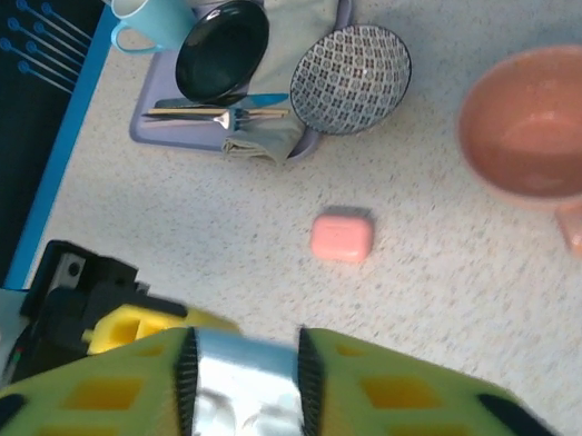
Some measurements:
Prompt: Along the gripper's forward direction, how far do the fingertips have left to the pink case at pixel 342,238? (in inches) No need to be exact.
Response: I'd say 11 inches.

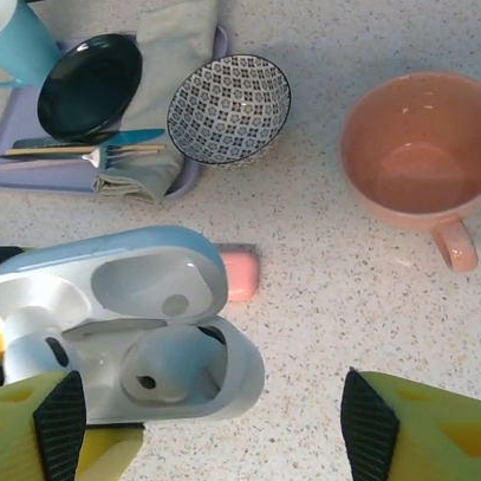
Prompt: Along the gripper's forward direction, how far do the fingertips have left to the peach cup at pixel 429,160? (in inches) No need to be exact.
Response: I'd say 12 inches.

